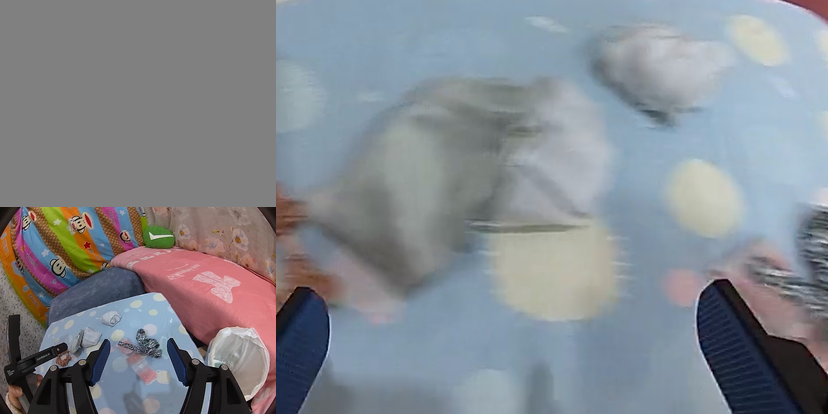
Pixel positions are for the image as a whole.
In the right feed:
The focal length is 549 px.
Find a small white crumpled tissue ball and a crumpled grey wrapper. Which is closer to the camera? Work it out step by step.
Small white crumpled tissue ball: at (656, 68), depth ≈ 27.9 cm
Crumpled grey wrapper: at (419, 175), depth ≈ 21.6 cm
Comparison: 21.6 < 27.9
Answer: crumpled grey wrapper
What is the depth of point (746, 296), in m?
0.24
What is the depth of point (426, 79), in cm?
28.1
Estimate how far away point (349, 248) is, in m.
0.22
